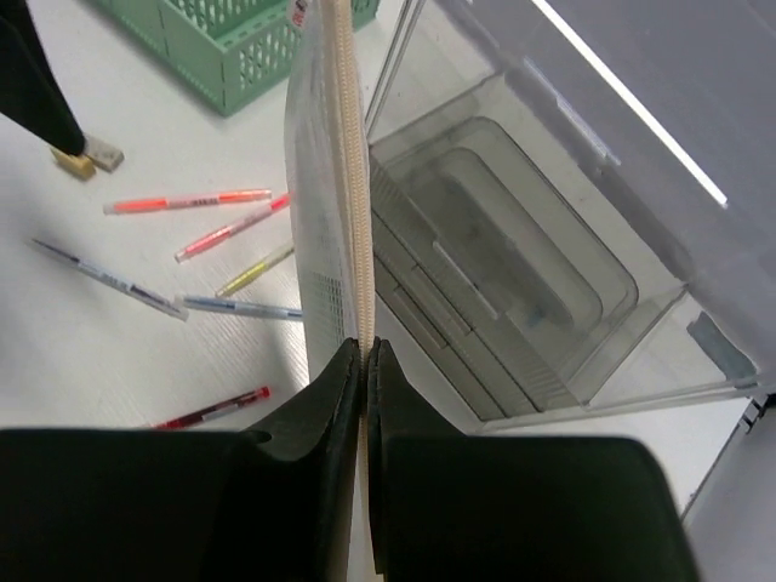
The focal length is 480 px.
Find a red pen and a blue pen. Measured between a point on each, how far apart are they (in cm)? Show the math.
Red pen: pixel (246, 399), depth ≈ 41.4 cm
Blue pen: pixel (90, 269), depth ≈ 41.3 cm
Gap across the image ≈ 17.9 cm
Depth gap = 41.4 - 41.3 = 0.1 cm
Distance = √(gap across the image² + depth gap²) = √(17.9² + 0.1²) = 17.9 cm
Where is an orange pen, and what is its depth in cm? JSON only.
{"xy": [149, 205], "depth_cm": 44.8}
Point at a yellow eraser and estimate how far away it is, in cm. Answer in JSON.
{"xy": [79, 166], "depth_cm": 42.7}
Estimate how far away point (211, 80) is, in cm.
46.9
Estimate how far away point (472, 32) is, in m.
0.24
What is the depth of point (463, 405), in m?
0.47
